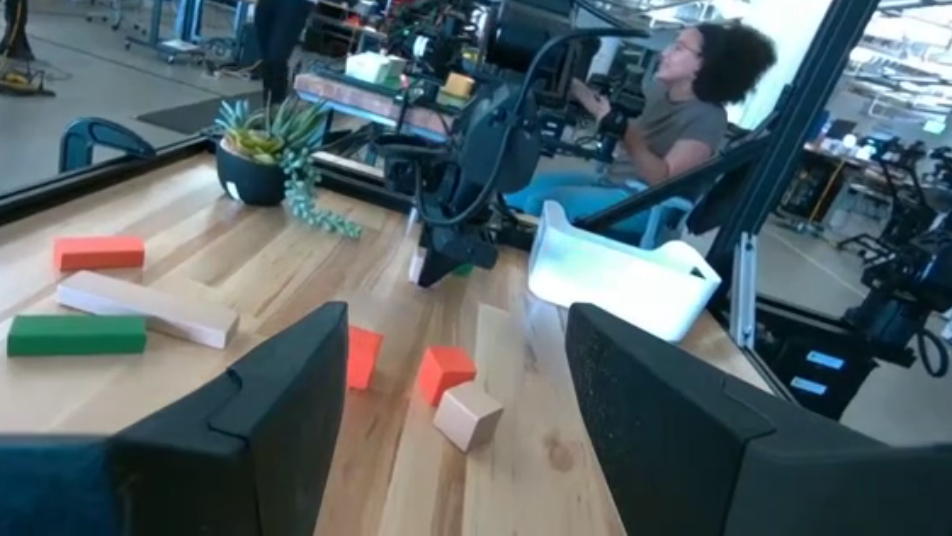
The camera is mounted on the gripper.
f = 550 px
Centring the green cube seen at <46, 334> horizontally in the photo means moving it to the right.
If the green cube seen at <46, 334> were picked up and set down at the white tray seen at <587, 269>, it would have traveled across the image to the right.
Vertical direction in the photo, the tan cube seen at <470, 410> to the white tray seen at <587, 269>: up.
